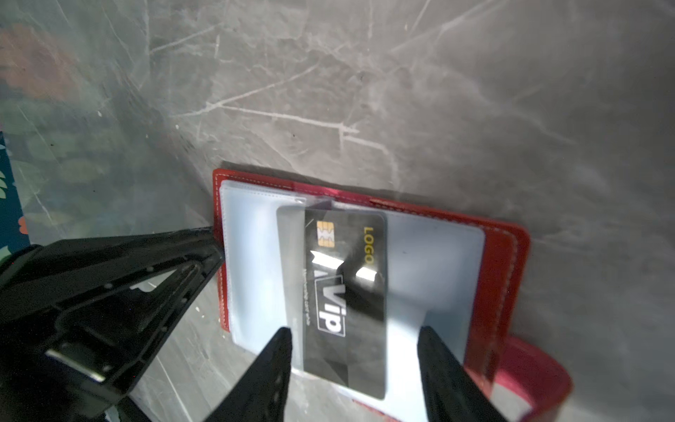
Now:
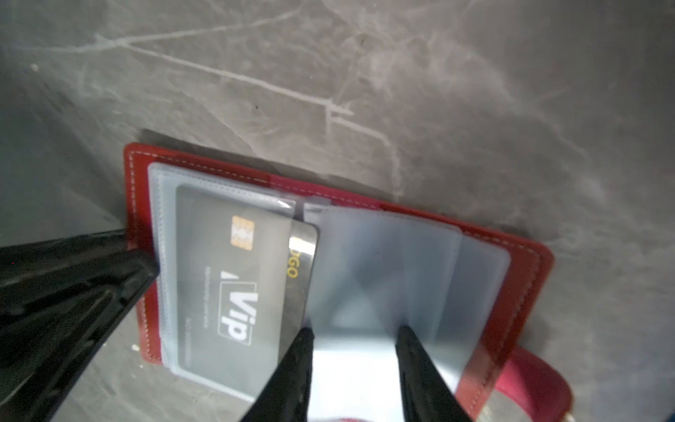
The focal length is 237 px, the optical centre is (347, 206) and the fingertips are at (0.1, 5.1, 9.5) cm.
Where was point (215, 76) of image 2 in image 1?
[268, 117]
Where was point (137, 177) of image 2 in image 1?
[218, 191]
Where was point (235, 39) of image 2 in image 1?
[280, 91]
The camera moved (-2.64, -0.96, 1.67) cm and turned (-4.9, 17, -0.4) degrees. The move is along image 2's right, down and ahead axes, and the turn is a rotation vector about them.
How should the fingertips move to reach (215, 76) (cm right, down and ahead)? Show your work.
Match in image 1: (268, 117)
Lens distortion: small
Corrected for the turn = (268, 117) rotated by (4.9, -17, 0.4) degrees = (174, 74)
Parallax in x = 174 − 215 = -41 px
Pixels from centre = 174 − 347 = -173 px
Depth = (focal length × move right − pixels from centre × move ahead) ÷ parallax = (237 × (-2.64) − (-173) × 1.67) ÷ (-41) = (-625.68 − (-288.91)) ÷ (-41) = -336.77 ÷ (-41) = 8.2 cm
Right of the camera ≈ -4.6 cm
Down from the camera ≈ -4.2 cm
Offset = (right, down, depth) − fingertips = (-4.6, -4.2, 8.2) − (0.1, 5.1, 9.5) = (-4.7, -9.3, -1.3) cm
If I closed now, would that point be between the fingertips? no
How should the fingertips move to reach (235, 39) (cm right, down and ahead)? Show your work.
Match in image 1: (280, 91)
Lens distortion: small
Corrected for the turn = (280, 91) rotated by (4.9, -17, 0.4) degrees = (189, 44)
Parallax in x = 189 − 235 = -46 px
Pixels from centre = 189 − 347 = -158 px
Depth = (focal length × move right − pixels from centre × move ahead) ÷ parallax = (237 × (-2.64) − (-158) × 1.67) ÷ (-46) = (-625.68 − (-263.86)) ÷ (-46) = -361.82 ÷ (-46) = 7.9 cm
Right of the camera ≈ -3.8 cm
Down from the camera ≈ -5.2 cm
Offset = (right, down, depth) − fingertips = (-3.8, -5.2, 7.9) − (0.1, 5.1, 9.5) = (-3.9, -10.3, -1.6) cm
If I closed now, would that point be between the fingertips? no
